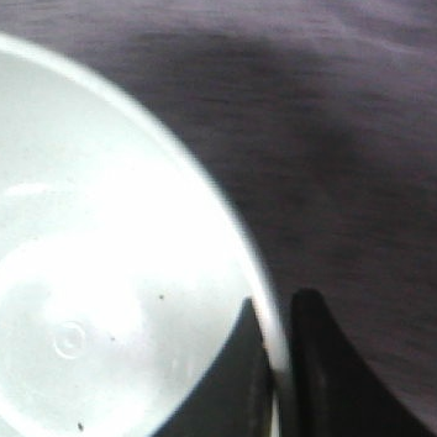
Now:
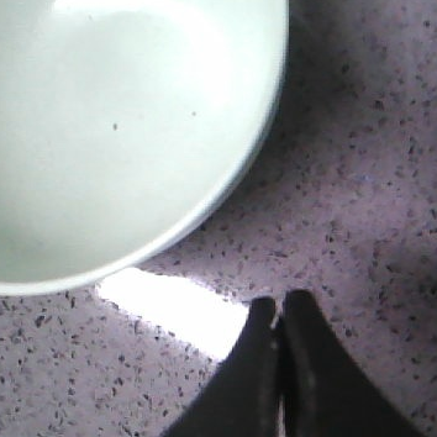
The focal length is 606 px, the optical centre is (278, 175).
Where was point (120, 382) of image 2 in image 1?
out of view
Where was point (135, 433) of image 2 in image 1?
out of view
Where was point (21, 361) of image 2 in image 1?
out of view
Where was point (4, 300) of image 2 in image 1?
out of view
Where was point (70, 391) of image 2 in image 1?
out of view
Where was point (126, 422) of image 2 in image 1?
out of view
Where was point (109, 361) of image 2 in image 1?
out of view
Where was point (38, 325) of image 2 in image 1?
out of view
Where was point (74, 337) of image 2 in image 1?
out of view
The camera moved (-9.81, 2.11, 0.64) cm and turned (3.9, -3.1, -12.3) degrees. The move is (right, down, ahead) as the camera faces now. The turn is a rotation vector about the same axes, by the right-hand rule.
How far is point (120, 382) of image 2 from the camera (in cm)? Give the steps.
Same point in image 1: out of view, so can't triangulate
Depth by eye ≈ 19.5 cm
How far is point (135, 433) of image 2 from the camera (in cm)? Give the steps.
Same point in image 1: out of view, so can't triangulate
Depth by eye ≈ 19.2 cm
